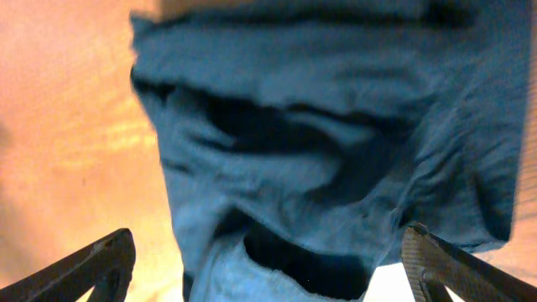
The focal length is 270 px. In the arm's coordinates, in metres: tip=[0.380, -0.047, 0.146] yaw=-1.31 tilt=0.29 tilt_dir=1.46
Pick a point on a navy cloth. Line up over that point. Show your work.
Navy cloth: pixel (334, 107)
Where the gripper would land: (304, 158)
Error right in the picture ≈ 0.016 m
Error up in the picture ≈ 0.031 m
Picture right, in the arm's axes = (cos(yaw), sin(yaw)) = (cos(-1.31), sin(-1.31)) = (0.258, -0.966)
Picture up, in the arm's axes = (-sin(yaw), cos(yaw)) = (0.966, 0.258)
Move = error right · picture right + error up · picture up = 0.016 · (0.258, -0.966) + 0.031 · (0.966, 0.258) = (0.034, -0.007) m
Target = tip + move = (0.380, -0.047) + (0.034, -0.007) = (0.414, -0.054) m
Distance to move = √(0.034² + (-0.007)²) = 0.035 m
Lined up before the move (within 0.02 m)? 0.035 ≥ 0.02, so no
